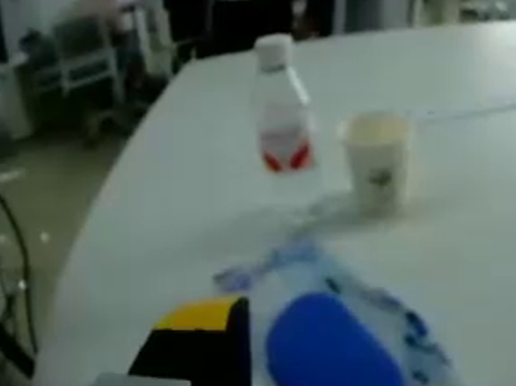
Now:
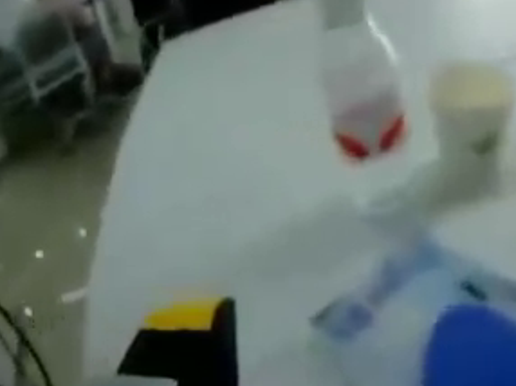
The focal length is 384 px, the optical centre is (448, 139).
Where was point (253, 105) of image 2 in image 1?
[238, 128]
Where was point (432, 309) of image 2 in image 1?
[295, 291]
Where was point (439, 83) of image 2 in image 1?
[355, 126]
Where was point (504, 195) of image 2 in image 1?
[399, 222]
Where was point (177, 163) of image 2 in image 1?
[168, 162]
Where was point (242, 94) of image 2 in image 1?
[233, 118]
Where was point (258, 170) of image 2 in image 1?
[224, 177]
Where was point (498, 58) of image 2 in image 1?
[450, 114]
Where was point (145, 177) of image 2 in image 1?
[141, 168]
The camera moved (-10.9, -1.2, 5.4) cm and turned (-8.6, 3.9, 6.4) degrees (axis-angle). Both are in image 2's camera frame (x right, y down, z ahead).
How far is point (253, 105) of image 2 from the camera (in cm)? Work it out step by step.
In image 1: (238, 128)
Lens distortion: too large to triangulate
Estimated depth: about 43.1 cm
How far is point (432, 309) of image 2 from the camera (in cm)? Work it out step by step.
In image 1: (295, 291)
Lens distortion: too large to triangulate
Estimated depth: about 20.6 cm
